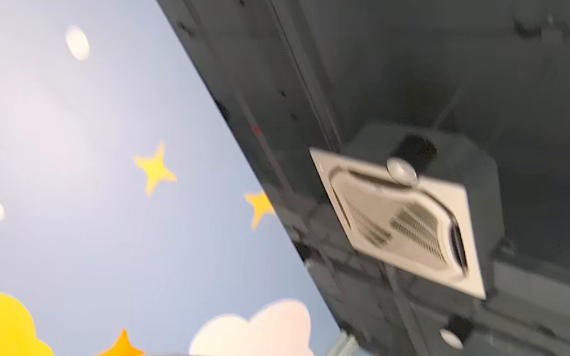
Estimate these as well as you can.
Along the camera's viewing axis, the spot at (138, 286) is 0.541 meters out.
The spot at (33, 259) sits 0.435 meters from the camera.
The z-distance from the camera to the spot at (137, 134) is 0.494 meters.
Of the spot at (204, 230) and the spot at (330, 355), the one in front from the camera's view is the spot at (204, 230).
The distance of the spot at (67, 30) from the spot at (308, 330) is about 0.609 meters.
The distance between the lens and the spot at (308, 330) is 0.840 meters.
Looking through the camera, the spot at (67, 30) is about 0.416 meters away.
